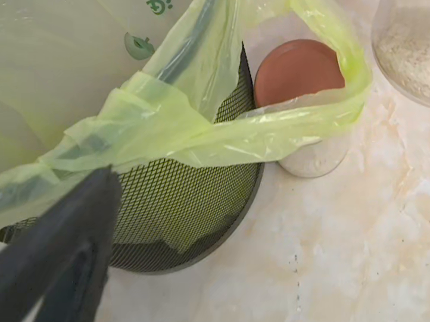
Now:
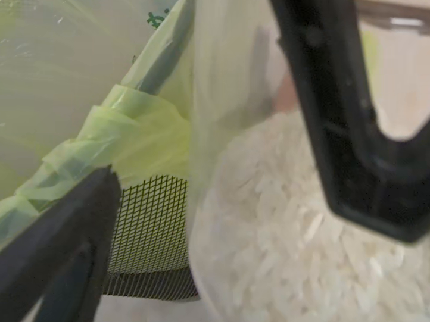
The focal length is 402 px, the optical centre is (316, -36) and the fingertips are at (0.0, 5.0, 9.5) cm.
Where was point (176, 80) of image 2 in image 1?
[190, 73]
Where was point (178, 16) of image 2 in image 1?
[199, 14]
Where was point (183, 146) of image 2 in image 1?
[188, 134]
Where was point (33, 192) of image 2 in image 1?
[55, 162]
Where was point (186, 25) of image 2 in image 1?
[205, 23]
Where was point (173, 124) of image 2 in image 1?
[183, 113]
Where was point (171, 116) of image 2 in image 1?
[183, 106]
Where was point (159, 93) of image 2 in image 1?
[175, 84]
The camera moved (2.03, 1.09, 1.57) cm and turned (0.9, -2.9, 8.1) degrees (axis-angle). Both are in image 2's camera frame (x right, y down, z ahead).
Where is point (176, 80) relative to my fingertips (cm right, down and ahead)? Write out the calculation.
In image 1: (190, 73)
Lens distortion: small
Without the rotation = (190, 73) rotated by (-0.9, 2.9, -8.1) degrees = (228, 93)
Disparity in x = 228 − 176 = 52 px
Pixels from centre = 228 − 316 = -88 px
Depth = (focal length × move right − pixels from centre × move ahead) ÷ disparity = (402 × 2.03 − (-88) × 1.57) ÷ 52 = (816.06 − (-138.16)) ÷ 52 = 954.22 ÷ 52 = 18.4 cm
Right of the camera ≈ -6.4 cm
Down from the camera ≈ 4.9 cm
From the fingertips = (right, down, depth) − fingertips = (-6.4, 4.9, 18.4) − (0.0, 5.0, 9.5) = (-6.4, -0.1, 8.9) cm
Between the fingers? no
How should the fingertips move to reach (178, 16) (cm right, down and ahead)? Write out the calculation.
In image 1: (199, 14)
Lens distortion: small
Without the rotation = (199, 14) rotated by (-0.9, 2.9, -8.1) degrees = (229, 34)
Disparity in x = 229 − 178 = 51 px
Pixels from centre = 229 − 316 = -87 px
Depth = (focal length × move right − pixels from centre × move ahead) ÷ disparity = (402 × 2.03 − (-87) × 1.57) ÷ 51 = (816.06 − (-136.59)) ÷ 51 = 952.65 ÷ 51 = 18.7 cm
Right of the camera ≈ -6.5 cm
Down from the camera ≈ 2.2 cm
From the fingertips = (right, down, depth) − fingertips = (-6.5, 2.2, 18.7) − (0.0, 5.0, 9.5) = (-6.5, -2.8, 9.2) cm
Between the fingers? no
